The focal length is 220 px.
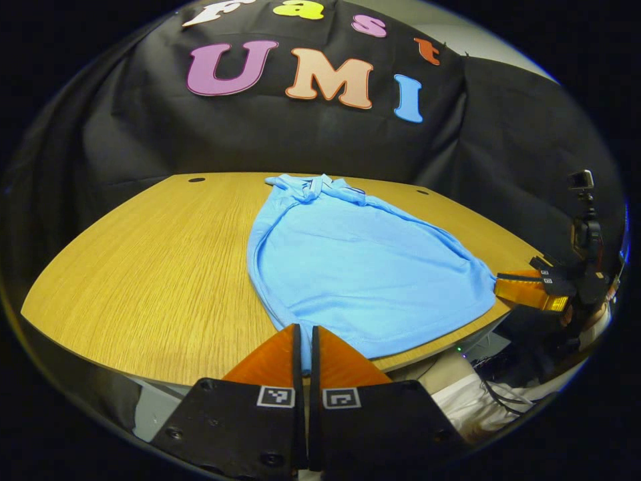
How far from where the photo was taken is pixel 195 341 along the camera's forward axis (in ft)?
0.427

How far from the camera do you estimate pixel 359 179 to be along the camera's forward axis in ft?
2.590

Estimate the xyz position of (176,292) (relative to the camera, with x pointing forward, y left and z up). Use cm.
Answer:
(17.0, 14.1, -5.8)

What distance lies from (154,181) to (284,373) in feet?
2.787

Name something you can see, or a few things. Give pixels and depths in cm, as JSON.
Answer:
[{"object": "table", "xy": [151, 268], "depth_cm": 19.1}, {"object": "shirt", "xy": [350, 268], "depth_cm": 24.7}]

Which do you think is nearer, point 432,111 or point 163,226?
point 163,226

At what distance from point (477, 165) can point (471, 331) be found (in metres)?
0.978

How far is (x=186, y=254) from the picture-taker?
0.747 ft

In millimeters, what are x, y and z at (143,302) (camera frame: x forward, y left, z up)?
(146, 171, -67)

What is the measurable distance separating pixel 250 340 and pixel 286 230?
0.641 feet

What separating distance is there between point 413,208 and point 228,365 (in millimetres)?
560

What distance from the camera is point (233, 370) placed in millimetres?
81

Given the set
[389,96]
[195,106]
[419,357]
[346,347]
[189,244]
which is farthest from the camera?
[389,96]

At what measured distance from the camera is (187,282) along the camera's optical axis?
0.612 ft

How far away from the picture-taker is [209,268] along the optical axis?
0.699ft

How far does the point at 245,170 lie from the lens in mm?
694

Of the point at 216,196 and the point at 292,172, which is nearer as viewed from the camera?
the point at 216,196

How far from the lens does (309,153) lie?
717mm
